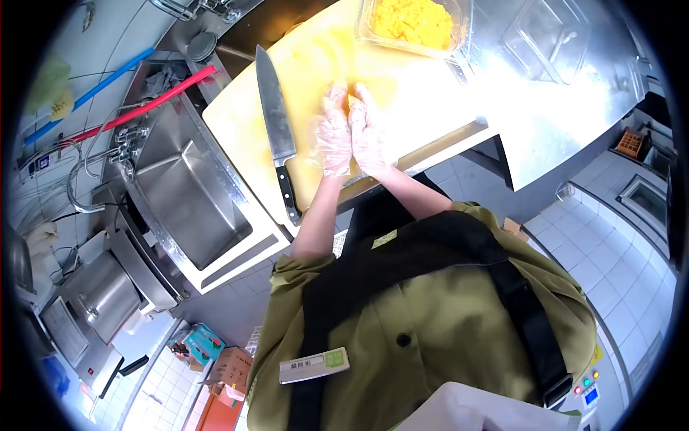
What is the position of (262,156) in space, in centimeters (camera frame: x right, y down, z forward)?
(-16.5, -11.7, 39.6)

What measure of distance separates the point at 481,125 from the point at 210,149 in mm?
575

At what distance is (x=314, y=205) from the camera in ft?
1.16

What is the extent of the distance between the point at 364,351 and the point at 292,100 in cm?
40.1

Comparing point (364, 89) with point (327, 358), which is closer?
point (327, 358)

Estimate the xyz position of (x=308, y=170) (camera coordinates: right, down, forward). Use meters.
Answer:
(-0.076, -0.088, 0.418)

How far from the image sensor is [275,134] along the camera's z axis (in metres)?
0.39

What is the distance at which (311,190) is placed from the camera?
0.43m

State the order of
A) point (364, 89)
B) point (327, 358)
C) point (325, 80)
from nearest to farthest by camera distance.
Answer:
point (327, 358) < point (364, 89) < point (325, 80)

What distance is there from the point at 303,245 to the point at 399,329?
0.20m

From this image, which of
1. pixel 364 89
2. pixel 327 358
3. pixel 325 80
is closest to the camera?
pixel 327 358

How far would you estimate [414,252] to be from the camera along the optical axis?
221 mm

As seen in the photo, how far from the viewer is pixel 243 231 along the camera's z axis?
0.88 m

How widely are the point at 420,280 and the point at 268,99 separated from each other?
392 millimetres

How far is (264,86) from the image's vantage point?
34.8cm

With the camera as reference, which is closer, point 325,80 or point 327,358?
point 327,358

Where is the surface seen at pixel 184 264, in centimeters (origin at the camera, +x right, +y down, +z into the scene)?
(-57.0, 16.7, 60.7)

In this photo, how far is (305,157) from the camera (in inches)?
16.06

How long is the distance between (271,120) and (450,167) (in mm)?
1055

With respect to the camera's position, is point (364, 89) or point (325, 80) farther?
point (325, 80)

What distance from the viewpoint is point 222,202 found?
0.82 meters

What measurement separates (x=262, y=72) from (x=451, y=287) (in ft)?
1.49

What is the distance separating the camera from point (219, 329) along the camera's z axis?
2059 millimetres
